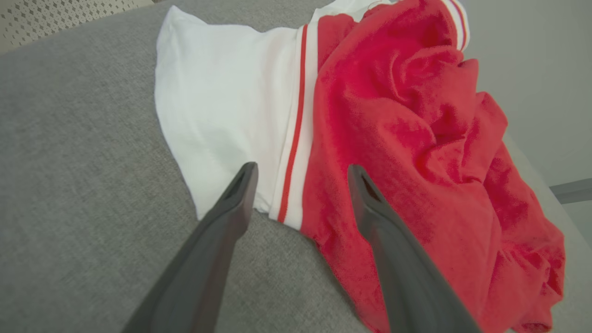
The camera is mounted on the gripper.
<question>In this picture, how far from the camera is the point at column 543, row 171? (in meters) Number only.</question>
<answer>0.229</answer>
